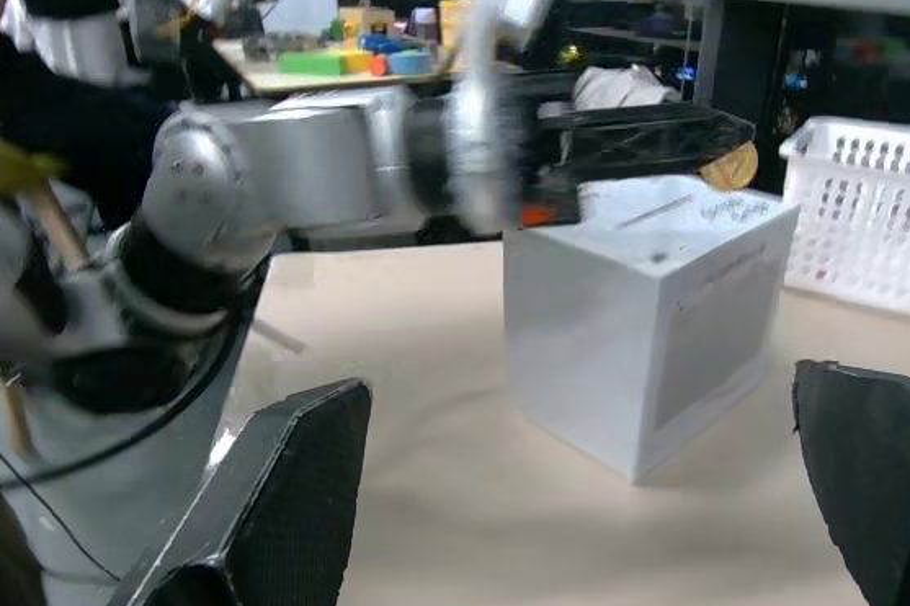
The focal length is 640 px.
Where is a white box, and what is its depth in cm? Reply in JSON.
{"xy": [655, 329], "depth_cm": 33.2}
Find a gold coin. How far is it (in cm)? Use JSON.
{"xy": [731, 167], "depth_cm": 28.0}
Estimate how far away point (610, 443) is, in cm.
38.6
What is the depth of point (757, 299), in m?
0.412
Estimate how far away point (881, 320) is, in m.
0.547
